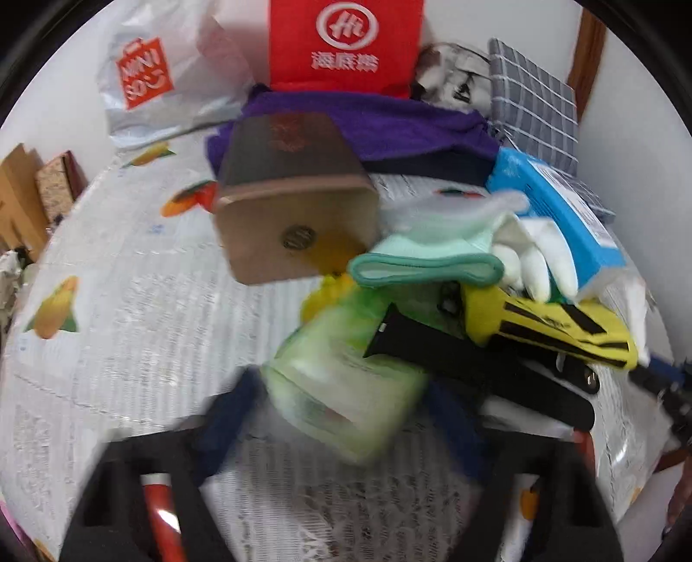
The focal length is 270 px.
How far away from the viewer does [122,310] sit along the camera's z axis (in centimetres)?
13.2

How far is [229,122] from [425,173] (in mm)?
290

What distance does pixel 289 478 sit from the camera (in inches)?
3.83

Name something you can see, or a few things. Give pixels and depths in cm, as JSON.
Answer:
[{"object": "mint cloth", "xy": [428, 260], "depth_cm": 11.2}, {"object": "purple towel", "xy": [368, 126], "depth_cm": 30.0}, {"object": "brown box", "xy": [294, 221], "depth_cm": 12.2}, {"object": "black strap", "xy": [476, 372], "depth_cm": 10.4}, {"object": "green wipes pack", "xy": [346, 389], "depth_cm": 10.5}]

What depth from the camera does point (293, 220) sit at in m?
0.121

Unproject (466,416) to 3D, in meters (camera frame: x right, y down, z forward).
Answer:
(0.040, 0.038, 0.074)

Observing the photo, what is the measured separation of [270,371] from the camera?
0.352 feet

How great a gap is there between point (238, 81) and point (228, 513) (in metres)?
0.462

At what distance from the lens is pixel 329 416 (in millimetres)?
103

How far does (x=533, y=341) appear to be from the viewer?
0.286ft

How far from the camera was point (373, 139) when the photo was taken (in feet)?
0.683

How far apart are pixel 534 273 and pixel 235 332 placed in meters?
0.185

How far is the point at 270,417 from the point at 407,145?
0.774ft

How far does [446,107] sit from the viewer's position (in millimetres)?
340

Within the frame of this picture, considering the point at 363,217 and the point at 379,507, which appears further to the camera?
the point at 363,217

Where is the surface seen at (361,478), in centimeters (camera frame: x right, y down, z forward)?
(0.9, 8.0, 10.0)

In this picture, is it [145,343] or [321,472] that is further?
[145,343]

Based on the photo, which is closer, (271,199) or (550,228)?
(271,199)
